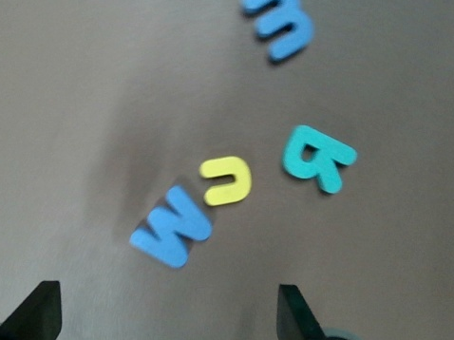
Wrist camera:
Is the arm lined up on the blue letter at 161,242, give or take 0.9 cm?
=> No
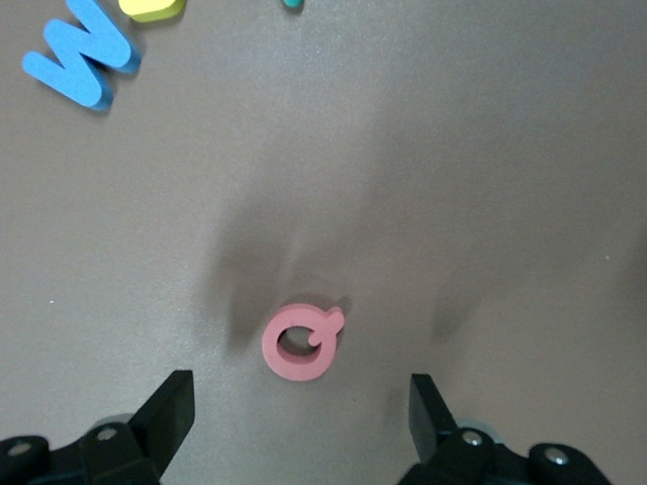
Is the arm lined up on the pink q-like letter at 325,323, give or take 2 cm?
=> No
